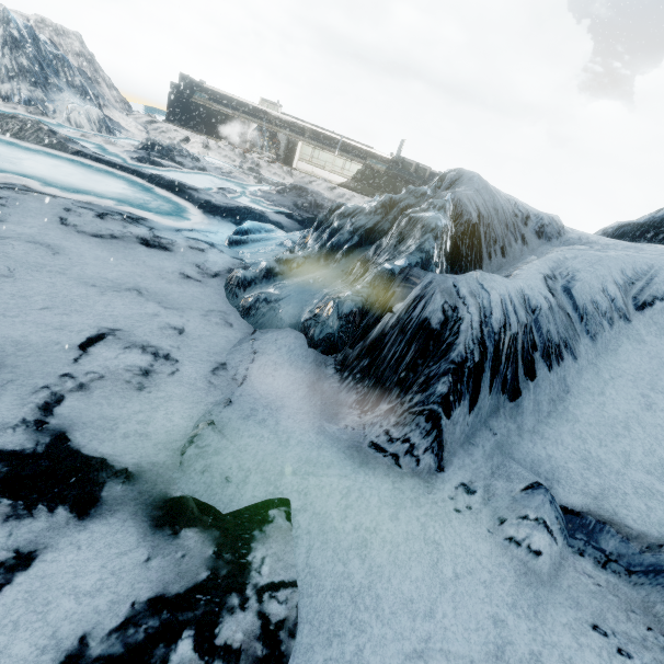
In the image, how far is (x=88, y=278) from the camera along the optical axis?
8285 mm

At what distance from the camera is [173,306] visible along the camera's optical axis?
8457mm

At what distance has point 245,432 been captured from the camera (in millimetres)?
5434

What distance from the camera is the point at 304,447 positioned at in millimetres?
5144

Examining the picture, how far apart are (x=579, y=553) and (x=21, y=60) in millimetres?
37253

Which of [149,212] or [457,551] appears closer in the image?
[457,551]

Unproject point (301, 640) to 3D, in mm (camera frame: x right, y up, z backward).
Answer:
(-273, -2794, -3201)

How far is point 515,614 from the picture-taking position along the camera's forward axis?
339cm

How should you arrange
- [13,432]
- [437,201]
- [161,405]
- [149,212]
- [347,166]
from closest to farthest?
1. [13,432]
2. [161,405]
3. [437,201]
4. [149,212]
5. [347,166]

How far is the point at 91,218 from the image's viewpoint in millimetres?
10928

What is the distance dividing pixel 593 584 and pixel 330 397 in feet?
13.6

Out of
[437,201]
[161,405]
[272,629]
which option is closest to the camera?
[272,629]

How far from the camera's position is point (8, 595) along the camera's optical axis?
3.01 meters

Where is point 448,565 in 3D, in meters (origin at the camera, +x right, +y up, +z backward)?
(1.24, -2.47, -3.72)

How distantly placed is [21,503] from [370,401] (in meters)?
4.37

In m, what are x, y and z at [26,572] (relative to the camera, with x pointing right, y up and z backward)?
(-2.74, -2.15, -3.18)

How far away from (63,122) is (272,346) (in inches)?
1074

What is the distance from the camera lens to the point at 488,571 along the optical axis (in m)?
3.69

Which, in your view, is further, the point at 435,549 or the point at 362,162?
the point at 362,162

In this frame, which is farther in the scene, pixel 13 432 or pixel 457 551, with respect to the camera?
pixel 13 432

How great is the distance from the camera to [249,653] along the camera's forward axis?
302 cm

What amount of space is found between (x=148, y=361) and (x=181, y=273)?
445 cm

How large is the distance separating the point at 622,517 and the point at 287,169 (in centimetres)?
3774
